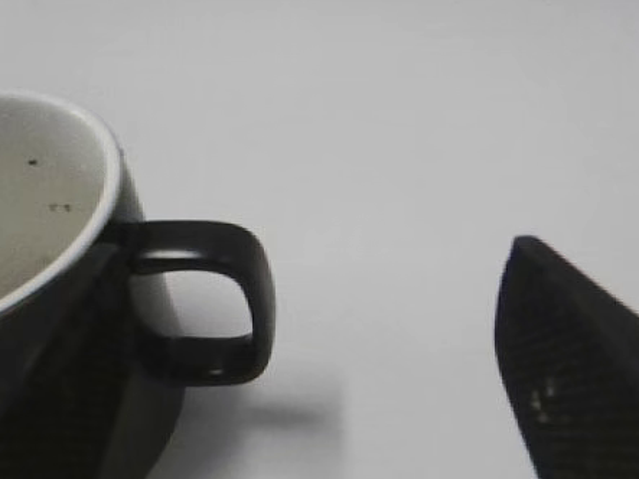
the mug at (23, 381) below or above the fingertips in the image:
below
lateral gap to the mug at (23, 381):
34 mm left
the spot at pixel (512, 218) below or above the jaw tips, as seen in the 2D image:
above
